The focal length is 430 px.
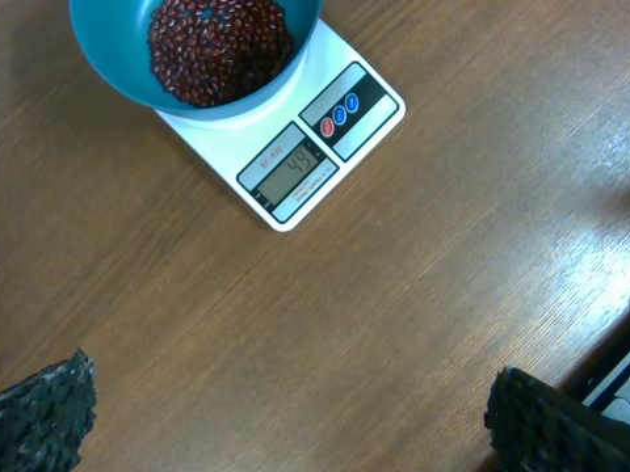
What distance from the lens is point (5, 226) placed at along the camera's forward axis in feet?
1.19

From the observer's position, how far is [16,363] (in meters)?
0.35

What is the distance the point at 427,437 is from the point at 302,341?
129 mm

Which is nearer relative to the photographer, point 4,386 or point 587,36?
point 4,386

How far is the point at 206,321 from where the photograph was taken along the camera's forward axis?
357 mm

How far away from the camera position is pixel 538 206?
14.58 inches

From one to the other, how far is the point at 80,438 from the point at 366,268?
0.29 metres

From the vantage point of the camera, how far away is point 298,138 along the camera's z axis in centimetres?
35.1

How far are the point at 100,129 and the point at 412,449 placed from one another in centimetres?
38.4

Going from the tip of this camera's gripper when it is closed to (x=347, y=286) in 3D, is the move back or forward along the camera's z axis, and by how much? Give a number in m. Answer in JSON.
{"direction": "forward", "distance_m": 0.267}

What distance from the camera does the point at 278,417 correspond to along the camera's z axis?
35.2 centimetres

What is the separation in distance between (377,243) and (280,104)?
14.1 cm

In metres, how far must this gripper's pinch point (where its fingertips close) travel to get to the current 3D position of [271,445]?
0.29

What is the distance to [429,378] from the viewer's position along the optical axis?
1.170 ft

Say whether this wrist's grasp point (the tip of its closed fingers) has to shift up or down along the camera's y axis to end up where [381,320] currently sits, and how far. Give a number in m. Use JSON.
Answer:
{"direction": "down", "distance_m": 0.037}

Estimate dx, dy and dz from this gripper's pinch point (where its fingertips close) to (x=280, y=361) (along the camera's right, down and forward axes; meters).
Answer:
(-0.025, 0.071, 0.261)

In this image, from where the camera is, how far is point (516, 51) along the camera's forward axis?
38.2 cm

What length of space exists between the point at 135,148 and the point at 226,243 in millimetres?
117

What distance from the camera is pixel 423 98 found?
0.38 metres

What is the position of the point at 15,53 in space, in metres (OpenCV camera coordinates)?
(-0.275, -0.168, 0.376)

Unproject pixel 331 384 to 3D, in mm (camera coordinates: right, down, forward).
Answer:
(13, 124, 355)

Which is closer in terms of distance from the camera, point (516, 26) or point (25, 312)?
point (25, 312)

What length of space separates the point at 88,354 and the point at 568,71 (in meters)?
0.48

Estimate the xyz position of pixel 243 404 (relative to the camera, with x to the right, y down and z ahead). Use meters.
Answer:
(-0.060, 0.140, 0.352)
